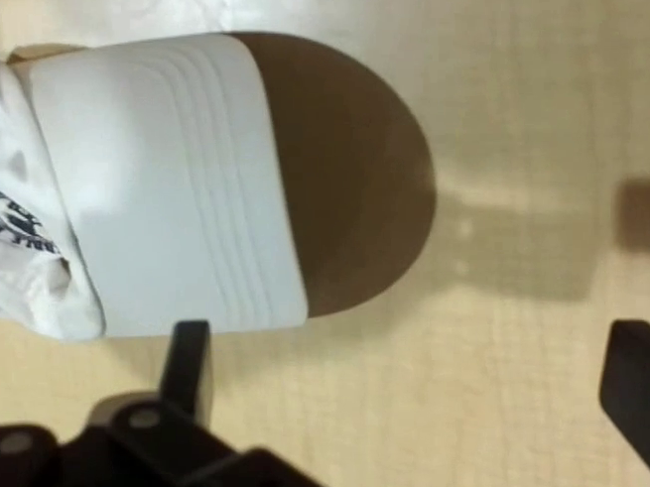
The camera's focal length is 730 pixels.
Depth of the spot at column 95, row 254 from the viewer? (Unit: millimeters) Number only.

237

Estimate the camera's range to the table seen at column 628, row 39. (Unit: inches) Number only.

8.3

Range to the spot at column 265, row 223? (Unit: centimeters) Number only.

22.2

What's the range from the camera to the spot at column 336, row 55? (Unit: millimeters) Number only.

244

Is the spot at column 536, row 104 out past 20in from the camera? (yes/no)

no

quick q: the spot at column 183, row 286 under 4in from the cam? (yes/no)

no

